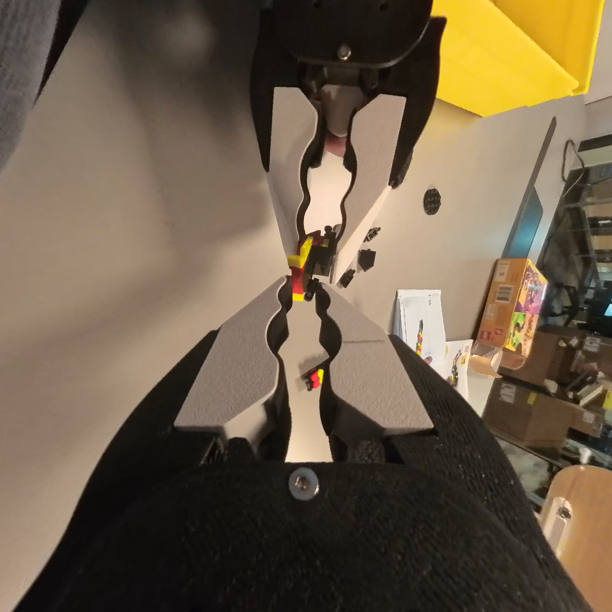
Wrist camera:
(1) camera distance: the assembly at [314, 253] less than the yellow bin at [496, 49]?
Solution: Yep.
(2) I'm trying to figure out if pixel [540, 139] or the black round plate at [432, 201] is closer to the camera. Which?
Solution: The black round plate at [432, 201] is nearer.
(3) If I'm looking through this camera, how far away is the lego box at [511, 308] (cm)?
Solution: About 43.6 centimeters.
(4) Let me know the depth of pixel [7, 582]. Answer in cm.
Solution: Approximately 16.2 centimeters.
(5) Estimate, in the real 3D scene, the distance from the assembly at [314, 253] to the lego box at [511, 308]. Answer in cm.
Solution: Just about 45.0 centimeters.
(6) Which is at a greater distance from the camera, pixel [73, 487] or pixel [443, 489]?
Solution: Pixel [73, 487] is the farther one.
